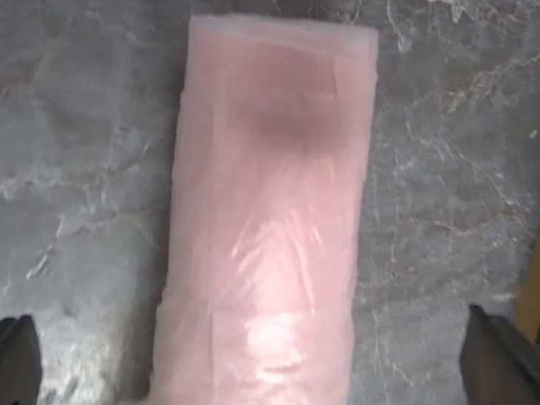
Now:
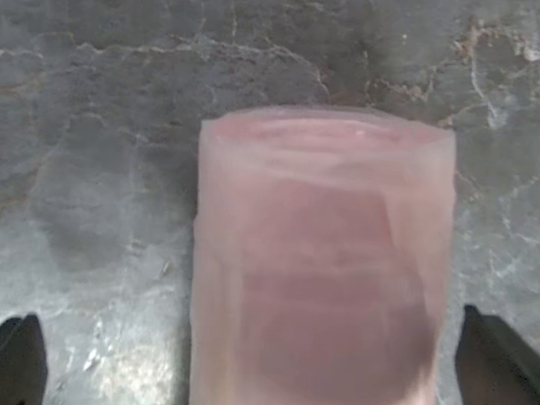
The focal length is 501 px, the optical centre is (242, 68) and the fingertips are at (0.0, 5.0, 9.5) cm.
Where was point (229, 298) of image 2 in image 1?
[213, 136]
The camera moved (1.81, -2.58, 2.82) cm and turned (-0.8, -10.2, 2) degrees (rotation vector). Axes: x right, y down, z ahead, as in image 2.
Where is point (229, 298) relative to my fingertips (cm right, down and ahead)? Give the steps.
In image 1: (213, 136)
Lens distortion: small
Without the rotation = (213, 136) rotated by (0.8, 10.2, -2) degrees = (305, 129)
Shift in y = 129 − 298 = -169 px
Pixels from centre = 129 − 68 = 61 px
Depth = (focal length × move down − pixels from centre × move ahead) / shift = (501 × (-2.58) − 61 × 2.82) / (-169) = (-1292.58 − 172.02) / (-169) = -1464.6 / (-169) = 8.7 cm
Right of the camera ≈ -0.2 cm
Down from the camera ≈ 3.7 cm
From the fingertips = (right, down, depth) − fingertips = (-0.2, 3.7, 8.7) − (0.0, 5.0, 9.5) = (-0.2, -1.3, -0.8) cm
Would closing now pinch that exact spot? maybe
